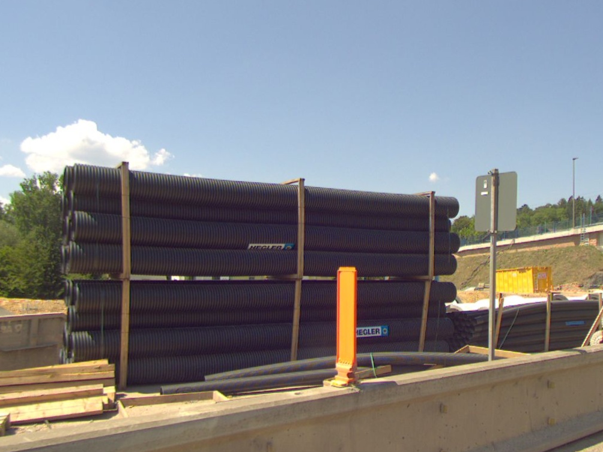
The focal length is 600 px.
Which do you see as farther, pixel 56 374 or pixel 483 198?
pixel 56 374

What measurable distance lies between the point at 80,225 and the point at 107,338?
1387mm

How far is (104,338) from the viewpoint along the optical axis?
23.9 feet

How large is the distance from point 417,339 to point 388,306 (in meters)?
0.75

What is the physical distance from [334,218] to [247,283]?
1.64 metres

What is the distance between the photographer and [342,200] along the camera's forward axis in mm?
8885

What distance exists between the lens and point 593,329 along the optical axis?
483 inches

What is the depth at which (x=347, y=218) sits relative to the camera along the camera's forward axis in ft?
30.0

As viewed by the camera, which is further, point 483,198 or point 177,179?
point 177,179

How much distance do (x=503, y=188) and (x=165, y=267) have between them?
4.25 m

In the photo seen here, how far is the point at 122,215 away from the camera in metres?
7.34

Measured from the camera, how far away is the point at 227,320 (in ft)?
27.1

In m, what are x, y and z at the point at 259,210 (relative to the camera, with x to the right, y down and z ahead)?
(-0.59, -0.21, 8.50)

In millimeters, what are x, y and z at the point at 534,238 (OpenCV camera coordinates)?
(30769, 1591, 78371)

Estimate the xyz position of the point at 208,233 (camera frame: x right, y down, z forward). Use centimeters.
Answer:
(-123, 9, 786)

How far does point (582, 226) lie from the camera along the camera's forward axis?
68.5m

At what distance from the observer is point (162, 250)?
298 inches

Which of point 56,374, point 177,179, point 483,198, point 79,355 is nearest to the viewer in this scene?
point 483,198

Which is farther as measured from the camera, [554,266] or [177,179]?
[554,266]

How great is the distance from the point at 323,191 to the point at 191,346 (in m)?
2.84

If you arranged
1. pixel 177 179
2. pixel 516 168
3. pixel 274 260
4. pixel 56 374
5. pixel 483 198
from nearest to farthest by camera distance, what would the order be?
1. pixel 516 168
2. pixel 483 198
3. pixel 56 374
4. pixel 177 179
5. pixel 274 260

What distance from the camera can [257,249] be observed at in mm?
8262

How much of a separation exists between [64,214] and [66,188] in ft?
1.08
